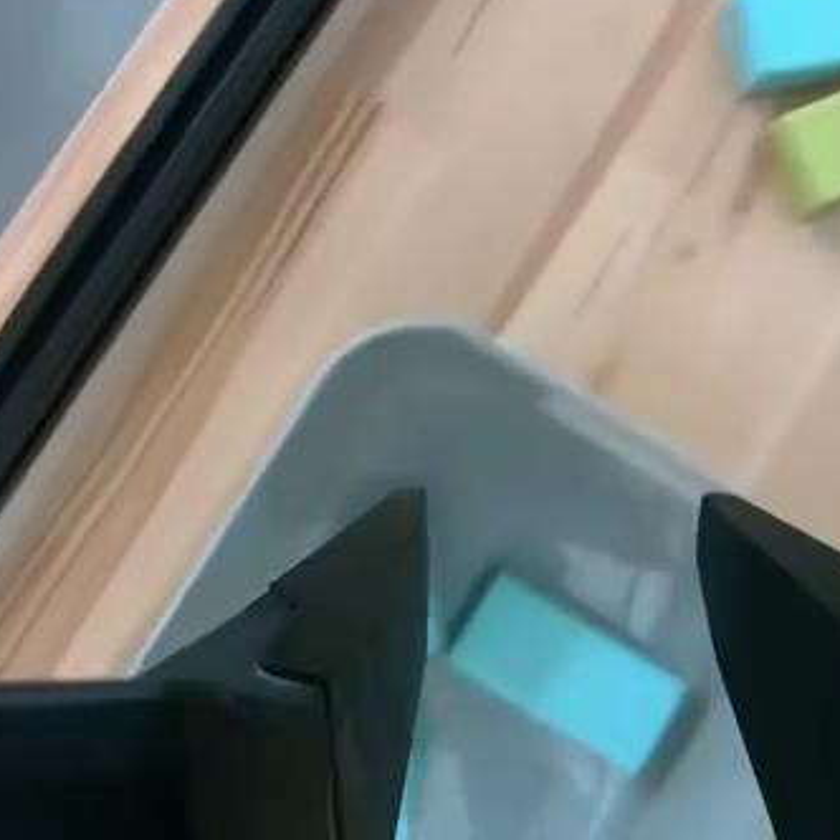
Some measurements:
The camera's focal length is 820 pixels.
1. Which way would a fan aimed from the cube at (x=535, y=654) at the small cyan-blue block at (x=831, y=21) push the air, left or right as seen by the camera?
right
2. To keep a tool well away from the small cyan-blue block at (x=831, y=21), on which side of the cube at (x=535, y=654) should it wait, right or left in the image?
left
